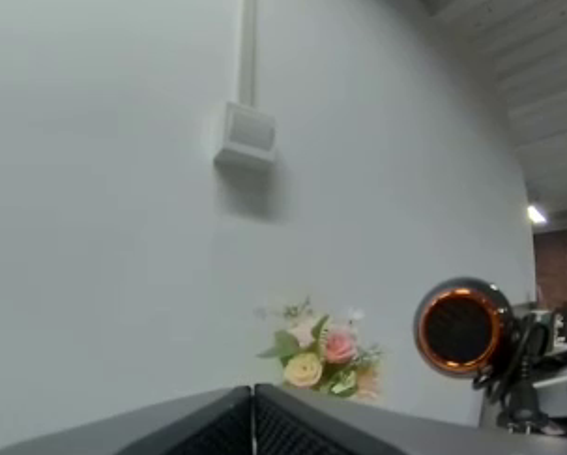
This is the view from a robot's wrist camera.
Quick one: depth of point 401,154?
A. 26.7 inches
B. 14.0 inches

A. 26.7 inches

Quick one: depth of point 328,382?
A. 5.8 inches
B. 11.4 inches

B. 11.4 inches

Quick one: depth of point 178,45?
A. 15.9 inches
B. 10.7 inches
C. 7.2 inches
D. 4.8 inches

A. 15.9 inches

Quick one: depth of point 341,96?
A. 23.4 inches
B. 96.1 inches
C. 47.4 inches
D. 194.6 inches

A. 23.4 inches

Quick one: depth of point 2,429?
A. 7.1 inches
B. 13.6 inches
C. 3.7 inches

A. 7.1 inches

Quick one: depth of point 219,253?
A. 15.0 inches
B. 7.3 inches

A. 15.0 inches

